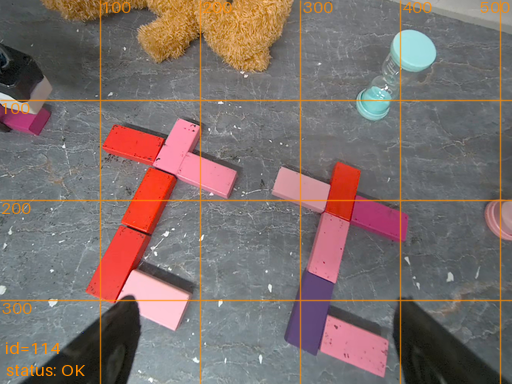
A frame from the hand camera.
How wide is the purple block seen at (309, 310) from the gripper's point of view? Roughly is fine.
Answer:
3 centimetres
